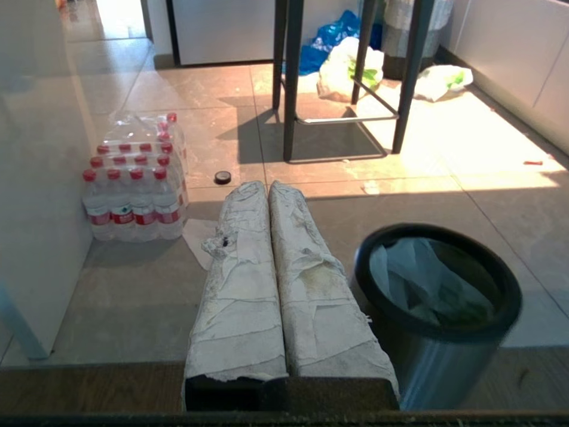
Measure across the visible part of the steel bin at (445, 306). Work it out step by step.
True size ≈ 24.3 cm
Edges: (417, 224), (473, 387)
Apparent size = √((473 - 417)² + (387 - 224)²) = 172 px
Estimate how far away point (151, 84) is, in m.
2.00
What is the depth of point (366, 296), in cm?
52.3
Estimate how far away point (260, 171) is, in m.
1.34
